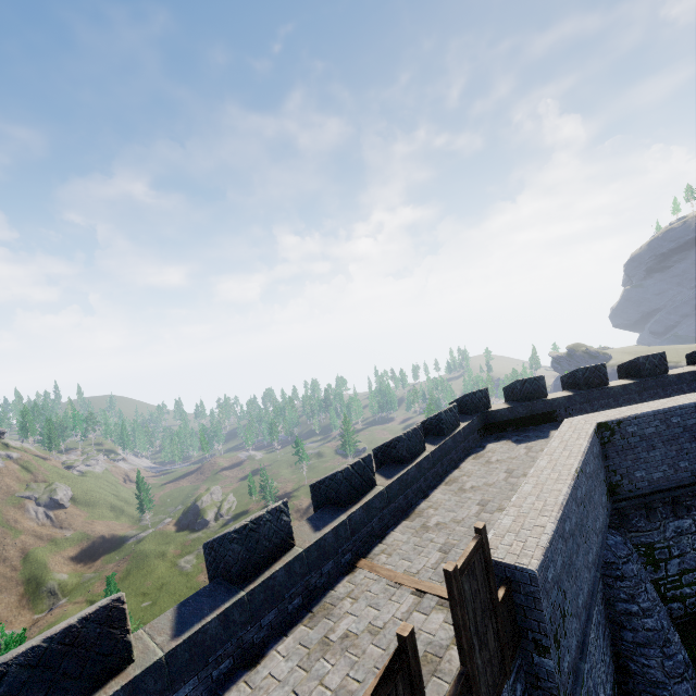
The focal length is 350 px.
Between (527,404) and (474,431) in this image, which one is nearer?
(474,431)

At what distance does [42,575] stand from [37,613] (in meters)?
6.60

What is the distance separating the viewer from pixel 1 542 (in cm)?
6462

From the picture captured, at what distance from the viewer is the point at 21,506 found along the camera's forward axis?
237 ft

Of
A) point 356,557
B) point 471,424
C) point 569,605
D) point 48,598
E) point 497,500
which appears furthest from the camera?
point 48,598

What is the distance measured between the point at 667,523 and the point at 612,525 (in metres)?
2.00

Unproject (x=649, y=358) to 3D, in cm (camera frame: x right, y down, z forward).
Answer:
(1400, 48, 1614)

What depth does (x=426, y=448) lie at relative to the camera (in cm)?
1175

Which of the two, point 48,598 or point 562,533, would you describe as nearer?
point 562,533

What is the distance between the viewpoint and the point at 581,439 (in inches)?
399

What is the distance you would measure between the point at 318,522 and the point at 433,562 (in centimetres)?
265

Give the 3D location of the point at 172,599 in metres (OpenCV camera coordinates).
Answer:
(-26.04, 37.32, 51.59)

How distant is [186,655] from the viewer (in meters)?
5.16

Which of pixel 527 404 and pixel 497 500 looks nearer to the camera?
pixel 497 500

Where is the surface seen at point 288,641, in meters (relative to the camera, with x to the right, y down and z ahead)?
(-1.04, 5.14, 6.11)

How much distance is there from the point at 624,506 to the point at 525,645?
869cm

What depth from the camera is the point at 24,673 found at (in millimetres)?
4109

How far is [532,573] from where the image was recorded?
17.6 feet

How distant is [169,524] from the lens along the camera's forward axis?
76.3 meters

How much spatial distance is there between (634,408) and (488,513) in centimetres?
738

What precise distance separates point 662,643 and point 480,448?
23.6 feet

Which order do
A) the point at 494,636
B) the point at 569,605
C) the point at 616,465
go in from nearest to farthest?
1. the point at 494,636
2. the point at 569,605
3. the point at 616,465

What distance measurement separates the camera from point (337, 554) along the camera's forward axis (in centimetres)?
764
